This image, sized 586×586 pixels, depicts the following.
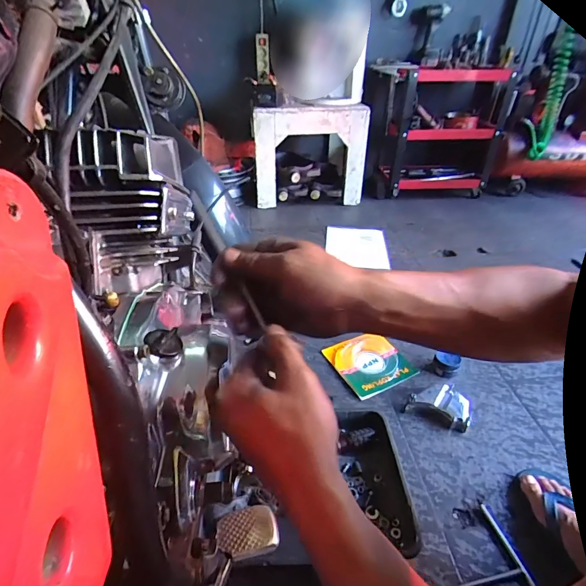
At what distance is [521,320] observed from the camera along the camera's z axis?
1.114ft

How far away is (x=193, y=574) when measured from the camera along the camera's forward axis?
1.012 feet

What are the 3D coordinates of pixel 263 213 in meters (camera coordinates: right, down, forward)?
(-0.128, -0.351, 1.627)

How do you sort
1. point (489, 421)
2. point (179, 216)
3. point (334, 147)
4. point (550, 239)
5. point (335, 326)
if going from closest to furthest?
point (335, 326) → point (179, 216) → point (489, 421) → point (550, 239) → point (334, 147)

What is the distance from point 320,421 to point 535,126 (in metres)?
1.971

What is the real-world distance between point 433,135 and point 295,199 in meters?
0.643

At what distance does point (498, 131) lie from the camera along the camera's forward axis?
5.314 ft

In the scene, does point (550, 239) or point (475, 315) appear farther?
point (550, 239)

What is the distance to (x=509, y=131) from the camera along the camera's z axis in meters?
1.646

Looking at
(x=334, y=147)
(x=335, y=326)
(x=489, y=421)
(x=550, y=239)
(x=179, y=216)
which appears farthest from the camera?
(x=334, y=147)

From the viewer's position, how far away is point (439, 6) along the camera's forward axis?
5.006 ft

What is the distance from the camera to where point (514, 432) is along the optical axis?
2.538 ft

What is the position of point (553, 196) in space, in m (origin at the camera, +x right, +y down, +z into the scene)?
(1.270, -0.468, 1.797)

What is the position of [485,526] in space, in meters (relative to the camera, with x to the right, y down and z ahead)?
(0.329, 0.401, 0.633)

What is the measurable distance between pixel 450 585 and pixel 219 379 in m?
0.536

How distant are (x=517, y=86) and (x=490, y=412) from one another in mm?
1490

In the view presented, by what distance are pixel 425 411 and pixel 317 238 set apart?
2.890 feet

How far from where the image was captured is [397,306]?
31.7cm

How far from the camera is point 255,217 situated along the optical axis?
159.1cm

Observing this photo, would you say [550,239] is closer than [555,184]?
Yes

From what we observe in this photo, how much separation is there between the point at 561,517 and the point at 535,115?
5.552ft

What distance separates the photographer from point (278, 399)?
24.9cm

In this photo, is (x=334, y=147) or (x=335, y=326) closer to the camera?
(x=335, y=326)
